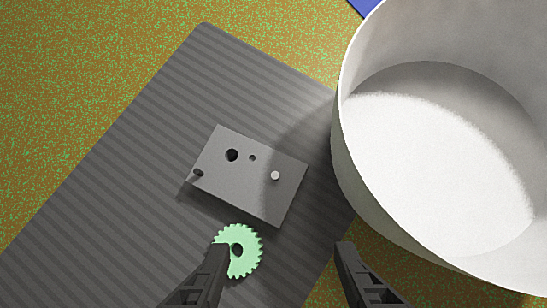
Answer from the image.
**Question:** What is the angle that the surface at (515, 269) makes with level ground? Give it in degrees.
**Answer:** 85

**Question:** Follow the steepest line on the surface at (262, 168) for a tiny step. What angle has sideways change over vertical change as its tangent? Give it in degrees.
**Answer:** 90

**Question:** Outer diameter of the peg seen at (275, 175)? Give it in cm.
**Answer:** 0.7

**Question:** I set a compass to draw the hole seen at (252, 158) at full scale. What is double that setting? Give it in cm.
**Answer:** 0.6

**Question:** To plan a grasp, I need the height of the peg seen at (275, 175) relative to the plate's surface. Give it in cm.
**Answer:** 0.8

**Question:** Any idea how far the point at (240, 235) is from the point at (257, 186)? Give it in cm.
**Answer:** 4.0

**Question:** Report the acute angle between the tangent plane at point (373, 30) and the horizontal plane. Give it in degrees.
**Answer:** 87

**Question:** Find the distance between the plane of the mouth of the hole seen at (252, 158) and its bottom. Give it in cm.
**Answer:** 0.4

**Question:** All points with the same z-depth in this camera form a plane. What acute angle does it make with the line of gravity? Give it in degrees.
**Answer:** 74

